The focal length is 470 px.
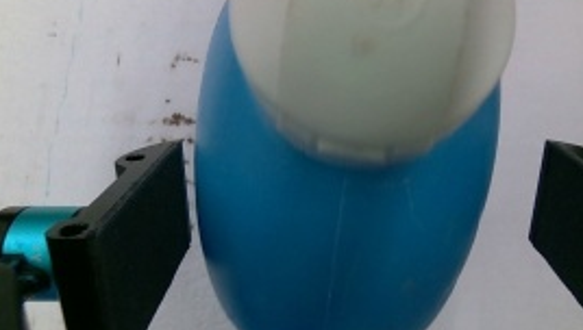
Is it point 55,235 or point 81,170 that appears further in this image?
point 81,170

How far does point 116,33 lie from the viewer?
0.254m

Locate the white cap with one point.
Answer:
(370,18)

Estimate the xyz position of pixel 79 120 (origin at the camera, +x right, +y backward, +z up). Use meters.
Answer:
(-0.108, -0.246, 0.023)

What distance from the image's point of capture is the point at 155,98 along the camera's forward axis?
9.69 inches

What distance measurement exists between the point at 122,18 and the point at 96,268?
0.706 feet

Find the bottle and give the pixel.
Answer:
[342, 246]

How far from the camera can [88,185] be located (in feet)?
0.785

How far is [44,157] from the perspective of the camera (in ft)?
0.796

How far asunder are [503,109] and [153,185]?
0.205 m

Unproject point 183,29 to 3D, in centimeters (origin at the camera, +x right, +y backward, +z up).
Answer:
(-5.7, -25.3, 7.3)

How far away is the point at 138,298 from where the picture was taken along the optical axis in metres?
0.084

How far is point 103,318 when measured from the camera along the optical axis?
7.4cm

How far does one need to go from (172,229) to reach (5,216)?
0.098 ft

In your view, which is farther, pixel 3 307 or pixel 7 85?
pixel 7 85

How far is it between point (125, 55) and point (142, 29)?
17 millimetres

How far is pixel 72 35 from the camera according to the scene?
0.254 meters

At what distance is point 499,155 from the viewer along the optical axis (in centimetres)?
23.5

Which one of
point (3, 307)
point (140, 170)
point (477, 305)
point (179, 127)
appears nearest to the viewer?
point (3, 307)
